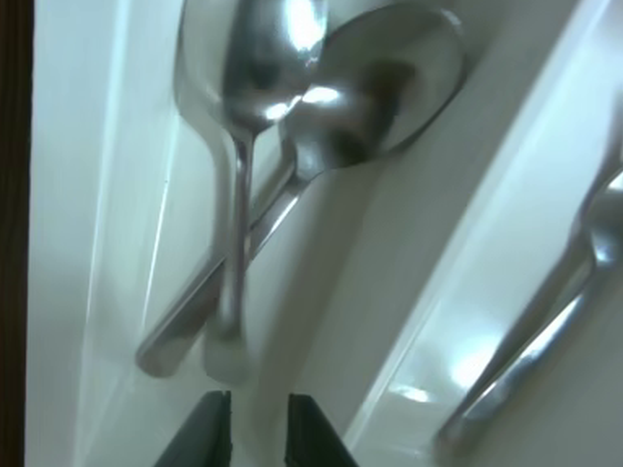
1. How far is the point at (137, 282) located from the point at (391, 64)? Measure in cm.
13.0 centimetres
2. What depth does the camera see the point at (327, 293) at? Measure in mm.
217 millimetres
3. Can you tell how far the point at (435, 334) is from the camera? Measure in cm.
23.3 centimetres
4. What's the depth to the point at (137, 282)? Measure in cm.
21.2 centimetres
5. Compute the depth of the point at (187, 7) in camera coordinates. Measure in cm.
15.3 centimetres
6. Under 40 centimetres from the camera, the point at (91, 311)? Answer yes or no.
yes
